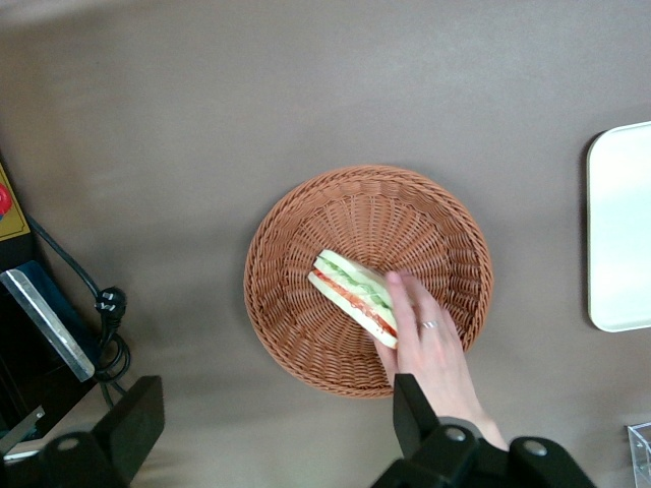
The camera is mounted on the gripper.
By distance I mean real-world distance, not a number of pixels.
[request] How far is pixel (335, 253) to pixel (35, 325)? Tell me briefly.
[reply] Best guess: 0.37 m.
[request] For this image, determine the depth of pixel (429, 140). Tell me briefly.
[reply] About 0.47 m.
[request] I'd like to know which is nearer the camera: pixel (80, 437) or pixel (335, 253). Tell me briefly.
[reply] Pixel (80, 437), I think.
